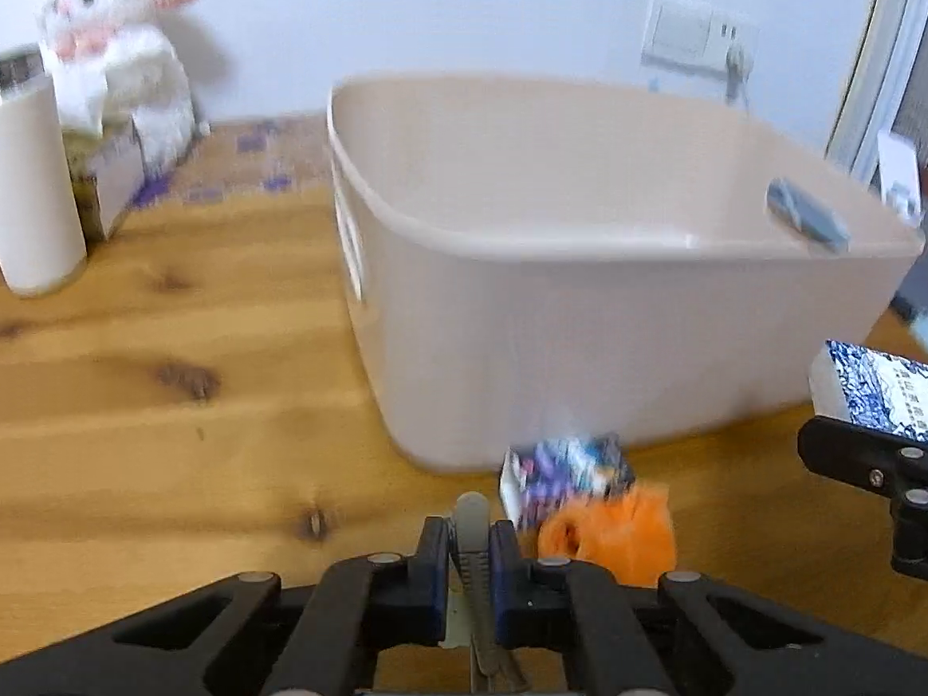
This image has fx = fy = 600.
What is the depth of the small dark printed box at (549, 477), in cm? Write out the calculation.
True span ≈ 5.5 cm
Edge pixels: (500, 499), (620, 447)
Span in pixels = sqrt((620 - 500)^2 + (499 - 447)^2) = 131 px
Depth = focal length * true span / span in pixels = 600 * 5.5 / 131 = 25.2 cm
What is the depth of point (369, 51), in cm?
53.9
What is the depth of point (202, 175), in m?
0.442
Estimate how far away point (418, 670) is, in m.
0.184
